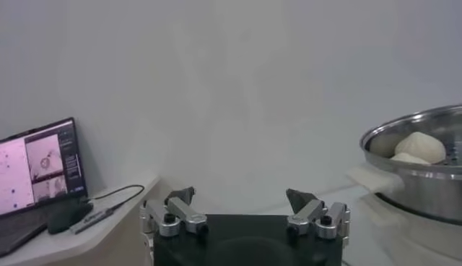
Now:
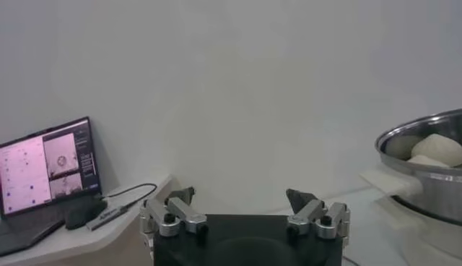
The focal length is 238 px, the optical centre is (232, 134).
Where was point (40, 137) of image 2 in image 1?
[22, 139]
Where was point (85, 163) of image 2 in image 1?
[70, 165]
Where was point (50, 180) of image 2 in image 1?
[33, 183]
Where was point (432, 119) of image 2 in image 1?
[415, 117]
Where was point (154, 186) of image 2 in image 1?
[142, 188]
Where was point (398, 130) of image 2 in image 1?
[382, 128]
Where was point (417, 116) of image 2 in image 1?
[401, 114]
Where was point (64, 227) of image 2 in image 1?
[46, 231]
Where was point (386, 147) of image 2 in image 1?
[370, 146]
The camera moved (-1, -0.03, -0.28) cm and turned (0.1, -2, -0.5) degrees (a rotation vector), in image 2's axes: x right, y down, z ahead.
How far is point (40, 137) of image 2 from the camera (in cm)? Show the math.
In image 1: (22, 139)
Lens distortion: small
With the camera's turn undone = (22, 139) rotated by (-0.1, 2, 0.5) degrees = (36, 138)
Parallax in x = 36 - 40 = -4 px, too small to triangulate
Depth ~ 79.9 cm
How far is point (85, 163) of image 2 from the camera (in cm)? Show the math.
In image 1: (70, 165)
Lens distortion: small
With the camera's turn undone = (70, 165) rotated by (-0.1, 2, 0.5) degrees = (82, 163)
Parallax in x = 82 - 85 = -3 px, too small to triangulate
Depth ~ 76.2 cm
